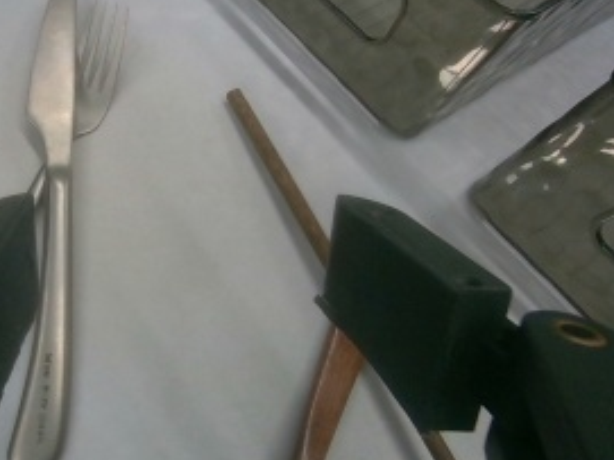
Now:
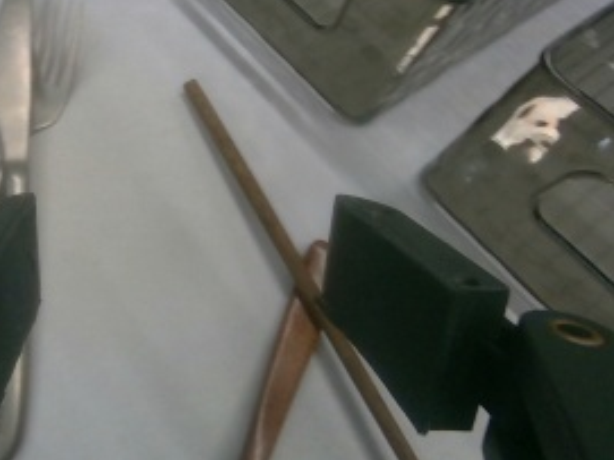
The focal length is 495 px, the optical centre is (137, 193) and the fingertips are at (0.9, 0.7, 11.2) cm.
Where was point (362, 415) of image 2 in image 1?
[409, 437]
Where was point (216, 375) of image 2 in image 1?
[259, 390]
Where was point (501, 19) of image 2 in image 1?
[557, 35]
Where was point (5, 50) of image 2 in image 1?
[49, 55]
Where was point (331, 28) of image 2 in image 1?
[382, 40]
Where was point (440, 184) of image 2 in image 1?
[490, 202]
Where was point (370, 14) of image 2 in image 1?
[423, 27]
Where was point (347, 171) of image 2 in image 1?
[392, 185]
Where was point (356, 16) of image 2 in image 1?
[409, 29]
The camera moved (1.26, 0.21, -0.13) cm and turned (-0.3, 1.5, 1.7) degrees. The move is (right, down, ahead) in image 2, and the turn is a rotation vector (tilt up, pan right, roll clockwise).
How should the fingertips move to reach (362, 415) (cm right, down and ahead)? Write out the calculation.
In image 1: (409, 437)
Lens distortion: small
Without the rotation = (409, 437) rotated by (0.3, -1.5, -1.7) degrees = (399, 423)
Shift in x = 399 - 362 = 37 px
Pixels from centre = 399 - 137 = 262 px
Depth = (focal length * move right - pixels from centre * move ahead) / shift = (495 * 1.26 - 262 * (-0.13)) / 37 = (623.7 - (-34.06)) / 37 = 657.76 / 37 = 17.8 cm
Right of the camera ≈ 8.2 cm
Down from the camera ≈ 8.1 cm
From the fingertips = (right, down, depth) - fingertips = (8.2, 8.1, 17.8) - (0.9, 0.7, 11.2) = (7.3, 7.4, 6.6) cm
Is that point where the fingertips would close? no
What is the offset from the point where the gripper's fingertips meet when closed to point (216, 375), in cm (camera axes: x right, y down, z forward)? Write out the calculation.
In image 1: (259, 390)
Lens distortion: small
Without the rotation = (259, 390) rotated by (0.3, -1.5, -1.7) degrees = (251, 382)
Shift in x = 251 - 216 = 35 px
Pixels from centre = 251 - 137 = 114 px
Depth = (focal length * move right - pixels from centre * move ahead) / shift = (495 * 1.26 - 114 * (-0.13)) / 35 = (623.7 - (-14.82)) / 35 = 638.52 / 35 = 18.2 cm
Right of the camera = (x - centre x) * depth / focal length = (216 - 137) * 18.2 / 495 = 2.9 cm
Down from the camera = (y - centre y) * depth / focal length = (375 - 193) * 18.2 / 495 = 6.7 cm
From the fingertips = (right, down, depth) - fingertips = (2.9, 6.7, 18.2) - (0.9, 0.7, 11.2) = (2.0, 6.0, 7.0) cm
Is that point where the fingertips would close? no
